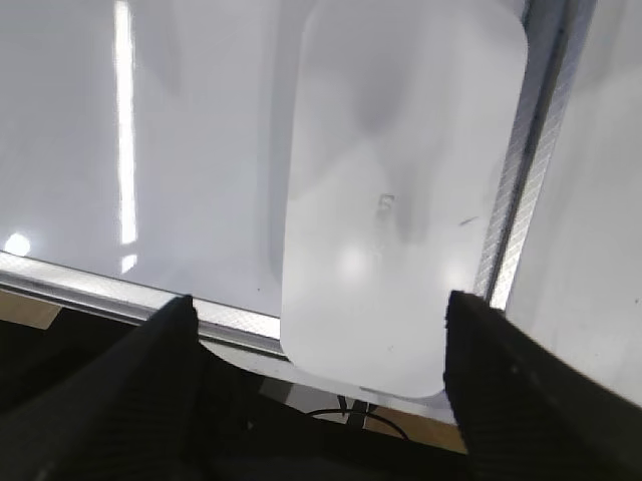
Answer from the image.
Does the direction the gripper faces take it within 2 centimetres of the eraser @ column 401, row 200? No.
How far ahead of your fingertips is the eraser @ column 401, row 200, counting only the way the gripper faces? 3.5 centimetres or so.
